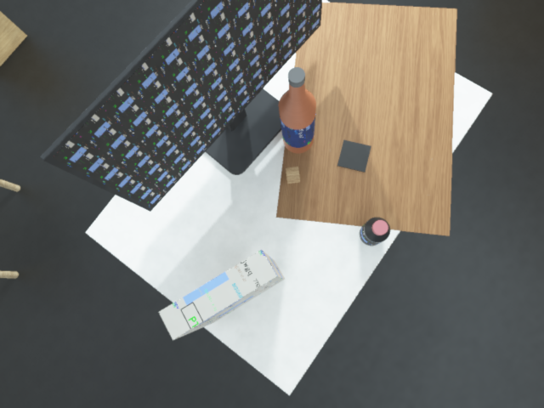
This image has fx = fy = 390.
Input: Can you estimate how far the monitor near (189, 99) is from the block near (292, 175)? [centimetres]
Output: Roughly 31.8 cm
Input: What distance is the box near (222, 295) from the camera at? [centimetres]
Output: Roughly 61.6 cm
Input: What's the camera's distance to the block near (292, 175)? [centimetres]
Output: Roughly 91.3 cm
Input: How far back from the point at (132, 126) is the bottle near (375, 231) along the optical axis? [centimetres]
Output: Roughly 17.4 cm
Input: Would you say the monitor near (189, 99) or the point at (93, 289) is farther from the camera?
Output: The point at (93, 289)
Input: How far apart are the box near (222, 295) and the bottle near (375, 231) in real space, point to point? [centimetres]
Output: Roughly 35.0 cm
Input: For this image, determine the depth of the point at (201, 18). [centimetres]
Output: Roughly 57.6 cm
